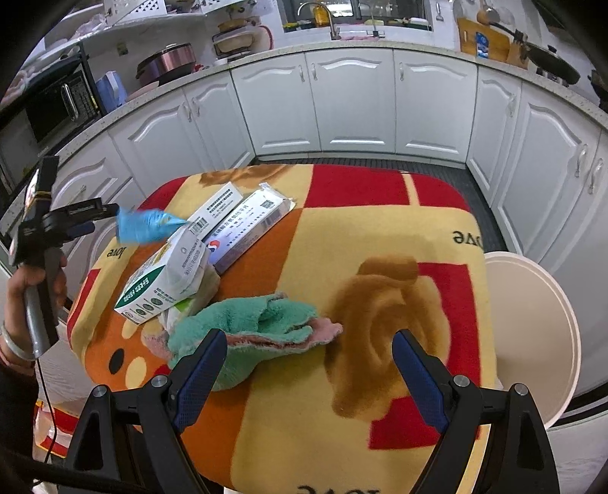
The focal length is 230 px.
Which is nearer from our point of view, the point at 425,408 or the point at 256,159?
the point at 425,408

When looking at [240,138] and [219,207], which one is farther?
[240,138]

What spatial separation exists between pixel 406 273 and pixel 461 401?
0.498ft

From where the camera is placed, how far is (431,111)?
93.3 cm

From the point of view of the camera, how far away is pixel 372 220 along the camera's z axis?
243 mm

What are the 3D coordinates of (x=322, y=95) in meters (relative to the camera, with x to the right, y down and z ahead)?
(0.088, -0.966, 1.042)

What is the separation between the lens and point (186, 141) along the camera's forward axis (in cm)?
84.1

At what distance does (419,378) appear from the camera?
0.259 feet

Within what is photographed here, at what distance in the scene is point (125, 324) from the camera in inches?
8.42

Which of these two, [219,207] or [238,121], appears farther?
[238,121]

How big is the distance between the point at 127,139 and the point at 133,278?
2.450ft

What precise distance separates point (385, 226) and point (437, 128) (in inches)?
49.99

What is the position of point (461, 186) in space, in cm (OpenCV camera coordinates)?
(86.4, -46.1, 103.6)

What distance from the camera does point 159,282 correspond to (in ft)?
0.51

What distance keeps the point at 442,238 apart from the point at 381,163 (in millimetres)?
1247

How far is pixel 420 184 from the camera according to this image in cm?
27.4

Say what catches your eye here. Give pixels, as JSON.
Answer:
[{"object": "blurred blue wrapper", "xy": [146, 226]}, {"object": "white round bin", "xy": [532, 327]}]

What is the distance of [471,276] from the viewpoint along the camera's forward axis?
0.18m
